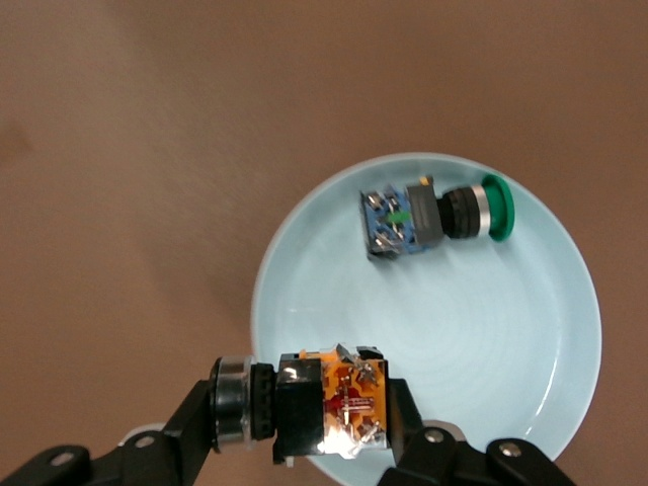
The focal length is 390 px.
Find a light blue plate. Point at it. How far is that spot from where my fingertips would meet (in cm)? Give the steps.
Where the fingertips would meet: pixel (302, 395), depth ≈ 16.4 cm
Light blue plate: pixel (489, 324), depth ≈ 22.3 cm
Ahead = object depth - fingertip depth = 22.3 - 16.4 = 5.9 cm
Right of the fingertips ≈ 10.3 cm
Down from the fingertips ≈ -1.8 cm
Distance = √(ahead² + right² + down²) = √(5.9² + 10.3² + (-1.8)²) = 12.0 cm
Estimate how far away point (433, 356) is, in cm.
22.0
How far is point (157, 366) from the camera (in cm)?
22.1
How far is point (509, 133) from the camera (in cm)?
24.6
